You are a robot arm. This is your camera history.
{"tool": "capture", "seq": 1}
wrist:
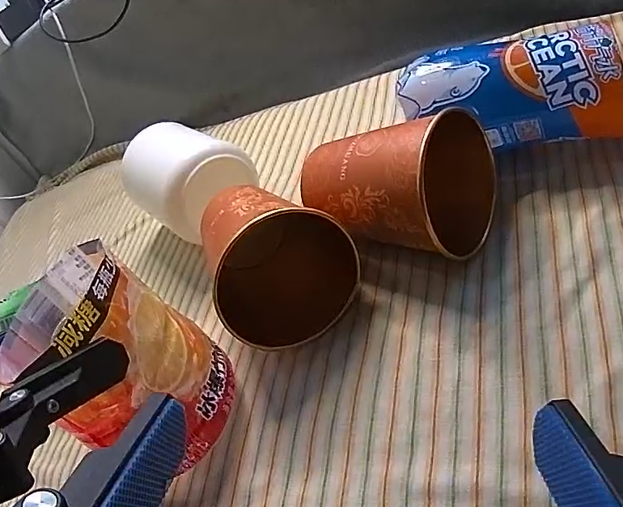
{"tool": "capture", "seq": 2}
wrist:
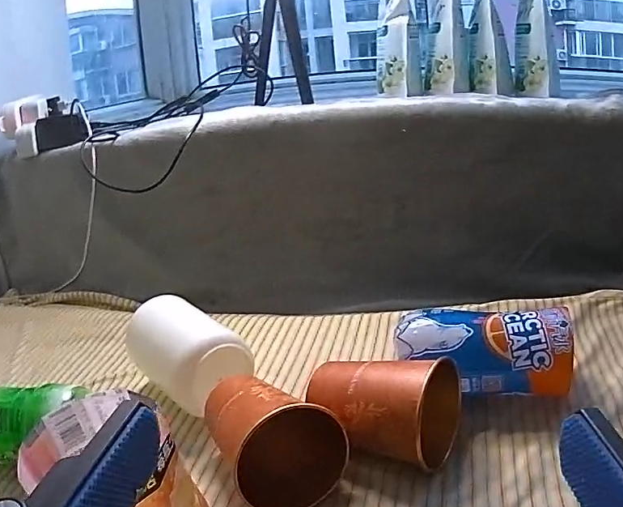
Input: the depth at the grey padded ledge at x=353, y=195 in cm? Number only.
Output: 50.2
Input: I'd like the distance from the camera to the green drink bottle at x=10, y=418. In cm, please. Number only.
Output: 28.8
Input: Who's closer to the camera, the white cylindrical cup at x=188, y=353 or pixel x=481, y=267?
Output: white cylindrical cup at x=188, y=353
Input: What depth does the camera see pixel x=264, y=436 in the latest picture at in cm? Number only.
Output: 30.2
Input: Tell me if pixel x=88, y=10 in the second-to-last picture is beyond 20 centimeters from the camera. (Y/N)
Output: Y
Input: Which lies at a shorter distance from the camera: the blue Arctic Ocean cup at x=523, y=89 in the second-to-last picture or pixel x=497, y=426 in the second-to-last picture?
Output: pixel x=497, y=426 in the second-to-last picture
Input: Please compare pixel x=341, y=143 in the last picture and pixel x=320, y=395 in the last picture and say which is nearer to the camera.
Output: pixel x=320, y=395 in the last picture
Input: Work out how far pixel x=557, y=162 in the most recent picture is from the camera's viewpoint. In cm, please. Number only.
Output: 44.6
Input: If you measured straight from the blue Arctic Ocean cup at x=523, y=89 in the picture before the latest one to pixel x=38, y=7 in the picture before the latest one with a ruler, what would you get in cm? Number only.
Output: 54.6
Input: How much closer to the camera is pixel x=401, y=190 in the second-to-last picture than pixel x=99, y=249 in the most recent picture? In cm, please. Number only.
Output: 37.6
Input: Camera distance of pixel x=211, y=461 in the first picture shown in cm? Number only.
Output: 22.6
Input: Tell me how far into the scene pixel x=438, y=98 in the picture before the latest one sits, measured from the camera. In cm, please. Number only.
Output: 24.1
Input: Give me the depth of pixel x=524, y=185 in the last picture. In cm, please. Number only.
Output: 46.3
